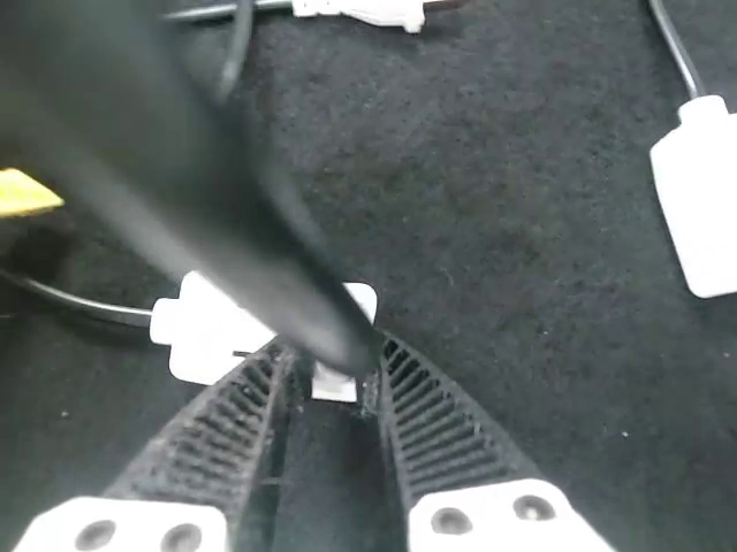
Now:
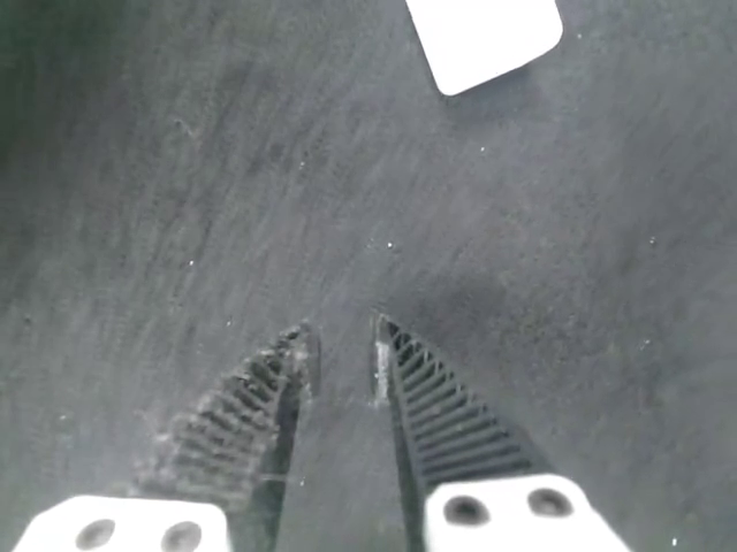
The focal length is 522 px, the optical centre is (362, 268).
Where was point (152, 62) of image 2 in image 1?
[434, 215]
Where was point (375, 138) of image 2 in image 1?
[624, 321]
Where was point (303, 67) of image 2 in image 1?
[565, 245]
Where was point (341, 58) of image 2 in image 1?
[601, 244]
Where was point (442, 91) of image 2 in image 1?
[694, 293]
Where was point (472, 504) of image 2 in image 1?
on the gripper
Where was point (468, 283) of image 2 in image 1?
[702, 493]
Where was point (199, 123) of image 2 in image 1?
[462, 274]
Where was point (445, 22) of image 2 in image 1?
[724, 231]
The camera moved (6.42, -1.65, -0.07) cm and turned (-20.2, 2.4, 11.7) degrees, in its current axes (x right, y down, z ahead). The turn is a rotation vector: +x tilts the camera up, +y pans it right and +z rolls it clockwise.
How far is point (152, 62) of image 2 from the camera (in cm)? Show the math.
Same point in image 1: (434, 215)
Lens distortion: small
With the camera's turn undone = (434, 215) rotated by (20.2, -2.4, -11.7) degrees = (385, 2)
Parallax in x = 385 - 152 = 233 px
Pixels from centre = 385 - 362 = 23 px
Depth = (focal length · move right - pixels from centre · move ahead) / parallax = (522 · 6.42 - 23 · (-0.07)) / 233 = (3351.24 - (-1.61)) / 233 = 3352.85 / 233 = 14.4 cm
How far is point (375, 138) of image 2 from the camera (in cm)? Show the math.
Same point in image 1: (624, 321)
Lens distortion: small
With the camera's turn undone = (624, 321) rotated by (20.2, -2.4, -11.7) degrees = (594, 81)
Parallax in x = 594 - 375 = 219 px
Pixels from centre = 594 - 362 = 232 px
Depth = (focal length · move right - pixels from centre · move ahead) / parallax = (522 · 6.42 - 232 · (-0.07)) / 219 = (3351.24 - (-16.24)) / 219 = 3367.48 / 219 = 15.4 cm
